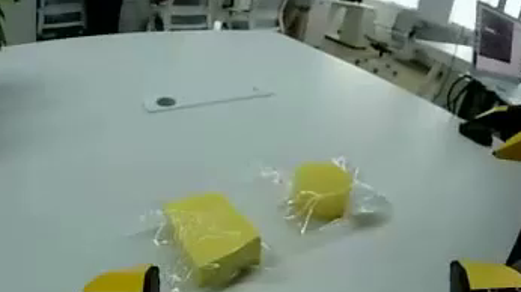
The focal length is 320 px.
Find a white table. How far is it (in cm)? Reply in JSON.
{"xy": [44, 194], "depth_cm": 28.4}
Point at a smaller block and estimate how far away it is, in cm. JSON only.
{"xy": [322, 190], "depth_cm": 37.5}
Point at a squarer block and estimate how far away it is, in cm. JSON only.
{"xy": [213, 237], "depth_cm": 27.1}
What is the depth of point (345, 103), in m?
0.75
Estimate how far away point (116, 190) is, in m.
0.34
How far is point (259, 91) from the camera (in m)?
0.71
